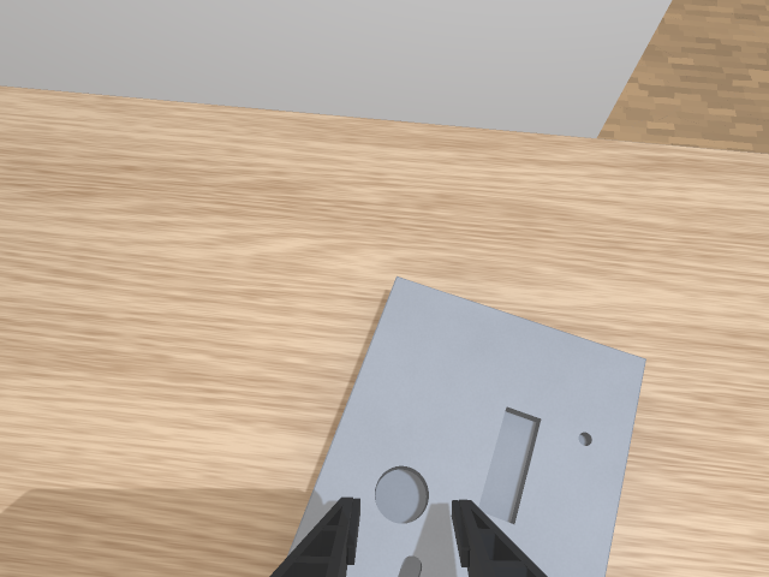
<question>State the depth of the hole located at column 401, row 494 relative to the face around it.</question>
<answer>1.2 cm</answer>
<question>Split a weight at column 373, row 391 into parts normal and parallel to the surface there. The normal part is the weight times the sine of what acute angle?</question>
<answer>90°</answer>
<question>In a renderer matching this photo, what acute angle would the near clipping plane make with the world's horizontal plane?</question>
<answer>23°</answer>
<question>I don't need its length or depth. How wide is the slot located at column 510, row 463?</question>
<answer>1.2 cm</answer>
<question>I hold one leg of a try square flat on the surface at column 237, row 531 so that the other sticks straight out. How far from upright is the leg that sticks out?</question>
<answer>0°</answer>
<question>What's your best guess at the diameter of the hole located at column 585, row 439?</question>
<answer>0.4 cm</answer>
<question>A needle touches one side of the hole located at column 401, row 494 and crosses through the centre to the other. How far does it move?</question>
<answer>1.7 cm</answer>
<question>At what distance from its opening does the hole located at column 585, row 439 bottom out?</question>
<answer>0.5 cm</answer>
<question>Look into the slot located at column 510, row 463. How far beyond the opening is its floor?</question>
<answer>0.7 cm</answer>
